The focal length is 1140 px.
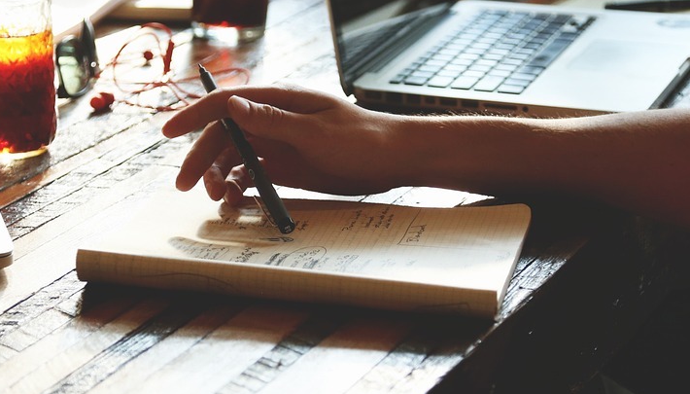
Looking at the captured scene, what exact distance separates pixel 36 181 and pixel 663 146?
0.52m

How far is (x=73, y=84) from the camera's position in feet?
3.80

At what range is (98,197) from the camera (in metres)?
0.91

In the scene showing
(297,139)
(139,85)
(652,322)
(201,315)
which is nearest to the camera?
(201,315)

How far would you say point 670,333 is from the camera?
147 cm

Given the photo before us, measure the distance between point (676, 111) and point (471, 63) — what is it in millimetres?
296

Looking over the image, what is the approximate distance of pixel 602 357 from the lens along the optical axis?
911 mm

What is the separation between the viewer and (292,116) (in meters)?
0.87

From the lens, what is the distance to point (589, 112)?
108 centimetres

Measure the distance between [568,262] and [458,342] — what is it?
0.51ft

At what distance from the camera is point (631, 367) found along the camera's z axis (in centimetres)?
147

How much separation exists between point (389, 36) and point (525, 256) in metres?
0.51

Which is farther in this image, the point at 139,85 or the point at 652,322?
the point at 652,322

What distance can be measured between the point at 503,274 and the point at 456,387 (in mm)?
98

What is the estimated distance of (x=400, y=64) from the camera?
1221 millimetres

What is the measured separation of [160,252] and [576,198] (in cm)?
35

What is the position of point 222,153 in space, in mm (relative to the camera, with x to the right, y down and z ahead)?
(-97, -34, 894)

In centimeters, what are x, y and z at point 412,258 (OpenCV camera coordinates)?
(4, 4, 76)

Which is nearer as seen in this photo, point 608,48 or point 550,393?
point 550,393

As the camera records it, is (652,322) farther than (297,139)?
Yes

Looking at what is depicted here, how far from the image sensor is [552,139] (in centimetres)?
93

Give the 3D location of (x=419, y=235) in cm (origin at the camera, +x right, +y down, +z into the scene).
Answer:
(5, 3, 81)

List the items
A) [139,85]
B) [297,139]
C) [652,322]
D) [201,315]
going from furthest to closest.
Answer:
[652,322], [139,85], [297,139], [201,315]
